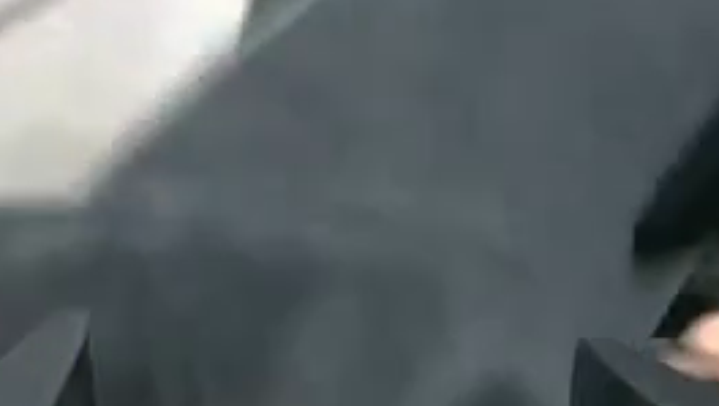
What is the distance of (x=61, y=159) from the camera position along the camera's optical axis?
7.425 ft

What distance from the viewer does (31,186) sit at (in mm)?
2147

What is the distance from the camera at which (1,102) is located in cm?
242.8

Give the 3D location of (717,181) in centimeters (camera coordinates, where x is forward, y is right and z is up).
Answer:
(19.1, 7.7, 0.5)

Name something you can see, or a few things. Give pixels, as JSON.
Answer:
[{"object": "hat", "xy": [385, 246]}]

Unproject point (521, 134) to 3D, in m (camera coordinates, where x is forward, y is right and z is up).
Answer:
(0.178, 0.032, 0.013)

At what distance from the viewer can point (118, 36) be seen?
9.260 feet

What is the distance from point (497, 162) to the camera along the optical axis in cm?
17.5

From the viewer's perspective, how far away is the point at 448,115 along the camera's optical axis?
0.172m

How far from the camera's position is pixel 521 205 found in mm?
176

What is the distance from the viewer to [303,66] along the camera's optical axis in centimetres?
16.2

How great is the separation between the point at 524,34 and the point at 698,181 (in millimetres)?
50
